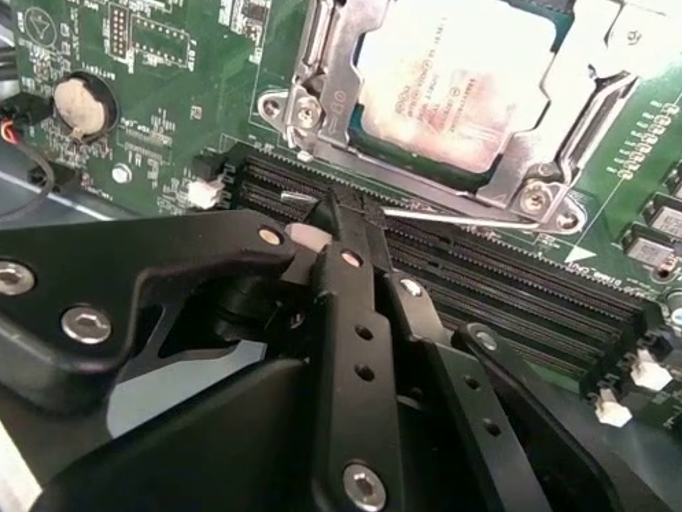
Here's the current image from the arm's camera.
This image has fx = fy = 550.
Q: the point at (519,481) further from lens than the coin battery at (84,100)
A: Nope
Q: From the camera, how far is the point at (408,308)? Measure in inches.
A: 4.6
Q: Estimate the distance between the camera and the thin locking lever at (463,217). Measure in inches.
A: 6.7
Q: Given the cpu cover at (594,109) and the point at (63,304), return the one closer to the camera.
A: point at (63,304)
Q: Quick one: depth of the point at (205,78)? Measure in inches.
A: 6.6
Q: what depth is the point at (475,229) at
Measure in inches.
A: 6.7
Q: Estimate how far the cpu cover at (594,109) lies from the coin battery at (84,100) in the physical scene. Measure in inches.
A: 6.1
